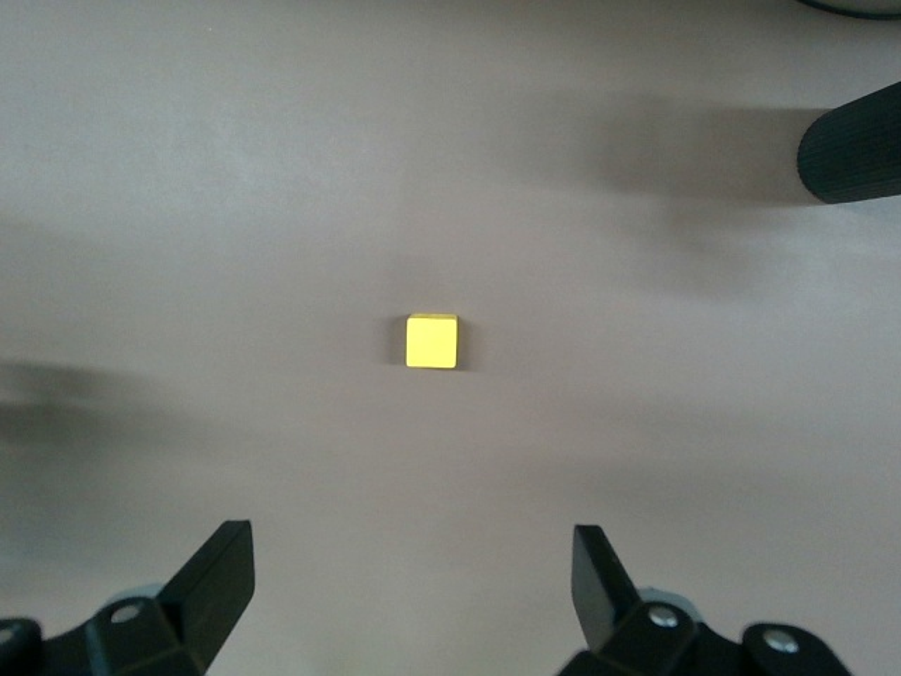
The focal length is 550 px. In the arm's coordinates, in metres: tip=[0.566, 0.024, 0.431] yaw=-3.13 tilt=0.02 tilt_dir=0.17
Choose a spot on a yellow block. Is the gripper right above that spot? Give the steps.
Yellow block: pixel (430, 334)
Where the gripper would land: (448, 354)
Gap right in the image ≈ -0.018 m
Gap up in the image ≈ 0.020 m
Image right, in the arm's axes = (cos(yaw), sin(yaw)) = (cos(-3.13), sin(-3.13)) = (-1.000, -0.012)
Image up, in the arm's axes = (-sin(yaw), cos(yaw)) = (0.012, -1.000)
Move = gap right × image right + gap up × image up = -0.018 × (-1.000, -0.012) + 0.020 × (0.012, -1.000) = (0.018, -0.020) m
Goal = tip + move = (0.566, 0.024) + (0.018, -0.020) = (0.584, 0.004) m
Distance to move = √(0.018² + (-0.020)²) = 0.027 m
Lined up (within 0.02 m)? 0.027 ≥ 0.02, so no
